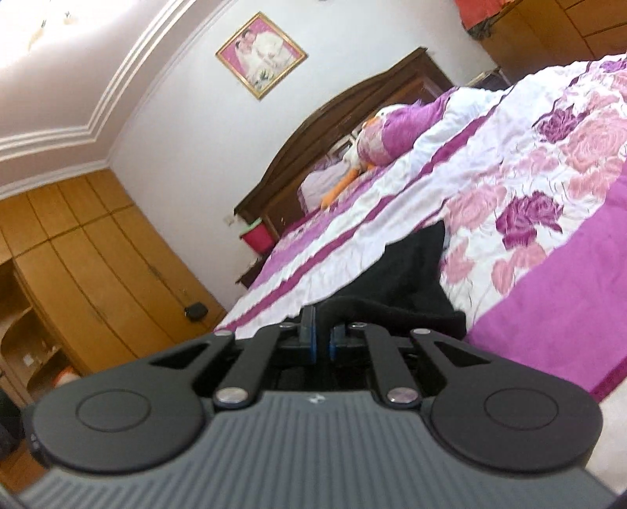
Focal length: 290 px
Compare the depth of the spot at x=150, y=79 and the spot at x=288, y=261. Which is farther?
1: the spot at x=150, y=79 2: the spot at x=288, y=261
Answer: 1
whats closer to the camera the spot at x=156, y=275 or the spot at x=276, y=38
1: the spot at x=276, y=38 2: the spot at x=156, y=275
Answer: 1
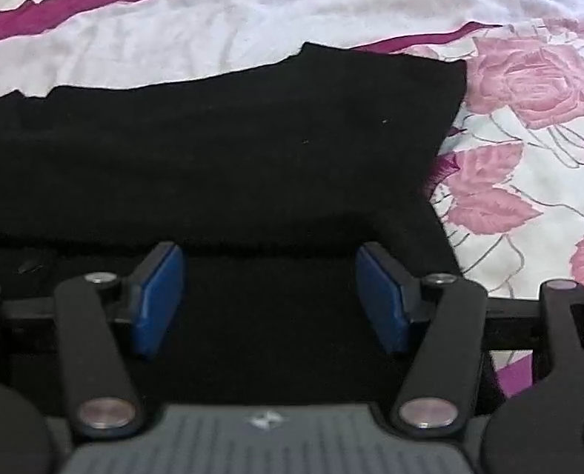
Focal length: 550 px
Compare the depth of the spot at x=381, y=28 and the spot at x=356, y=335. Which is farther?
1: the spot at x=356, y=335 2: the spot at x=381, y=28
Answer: 2
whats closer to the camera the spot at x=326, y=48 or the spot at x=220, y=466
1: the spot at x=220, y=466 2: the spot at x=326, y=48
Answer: 1
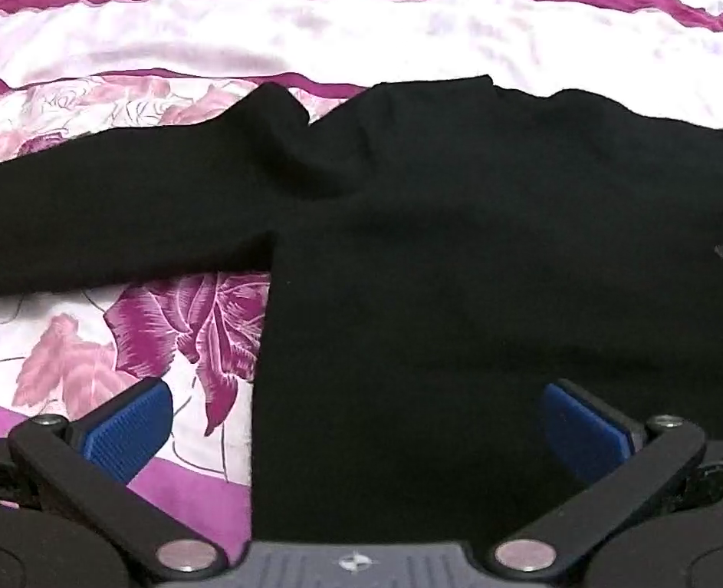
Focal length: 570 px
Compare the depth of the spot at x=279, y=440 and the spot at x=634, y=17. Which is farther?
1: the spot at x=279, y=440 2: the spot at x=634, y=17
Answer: 2
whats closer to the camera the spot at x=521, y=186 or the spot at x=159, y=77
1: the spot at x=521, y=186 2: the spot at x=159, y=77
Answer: 1
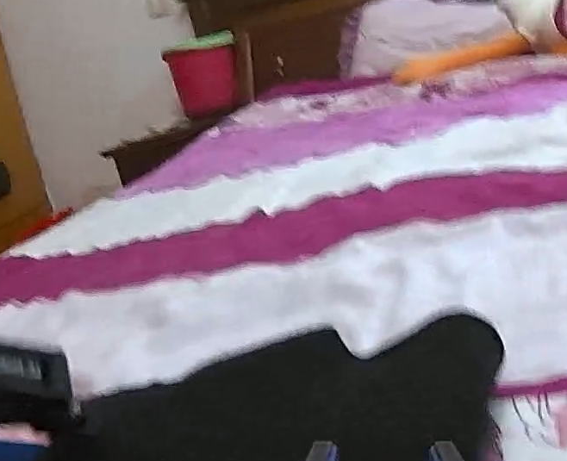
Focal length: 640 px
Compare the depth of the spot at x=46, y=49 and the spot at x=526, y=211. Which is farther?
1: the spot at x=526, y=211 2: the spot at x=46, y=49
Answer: 2
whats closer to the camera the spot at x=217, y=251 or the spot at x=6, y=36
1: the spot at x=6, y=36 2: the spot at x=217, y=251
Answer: 2
